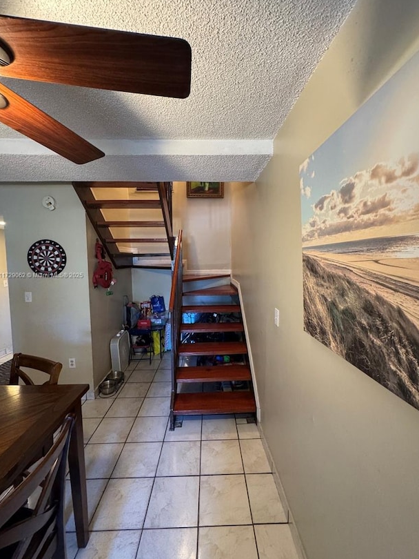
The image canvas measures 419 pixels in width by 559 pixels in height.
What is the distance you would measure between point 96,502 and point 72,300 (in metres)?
1.85

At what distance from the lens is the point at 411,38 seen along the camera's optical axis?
503mm

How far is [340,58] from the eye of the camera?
2.52 ft

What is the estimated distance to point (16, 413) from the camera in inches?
46.2

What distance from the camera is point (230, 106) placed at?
1.18m

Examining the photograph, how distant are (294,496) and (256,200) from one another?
211 centimetres

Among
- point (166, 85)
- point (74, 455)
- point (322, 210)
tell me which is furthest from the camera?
point (74, 455)

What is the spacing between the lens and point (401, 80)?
19.4 inches

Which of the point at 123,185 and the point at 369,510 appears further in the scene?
the point at 123,185

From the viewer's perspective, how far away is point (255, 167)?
175cm

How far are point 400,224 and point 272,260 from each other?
110 centimetres

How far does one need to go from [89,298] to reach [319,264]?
2.56 metres

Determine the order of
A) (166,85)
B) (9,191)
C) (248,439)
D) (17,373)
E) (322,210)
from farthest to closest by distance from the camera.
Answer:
1. (9,191)
2. (248,439)
3. (17,373)
4. (322,210)
5. (166,85)

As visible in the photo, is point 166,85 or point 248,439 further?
point 248,439

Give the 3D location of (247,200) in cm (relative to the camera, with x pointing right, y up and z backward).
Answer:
(43, 88, -248)

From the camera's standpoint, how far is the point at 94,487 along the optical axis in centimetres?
164

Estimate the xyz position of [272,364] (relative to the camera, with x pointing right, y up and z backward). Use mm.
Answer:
(469, -627, -1671)

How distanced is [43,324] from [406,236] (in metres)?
3.24

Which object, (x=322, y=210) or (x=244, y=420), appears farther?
(x=244, y=420)

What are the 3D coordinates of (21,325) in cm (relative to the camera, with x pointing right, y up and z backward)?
(-215, -52, -263)

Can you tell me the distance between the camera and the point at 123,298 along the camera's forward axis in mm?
3809

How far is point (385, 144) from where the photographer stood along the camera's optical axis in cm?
54

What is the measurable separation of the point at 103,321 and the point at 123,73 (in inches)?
112
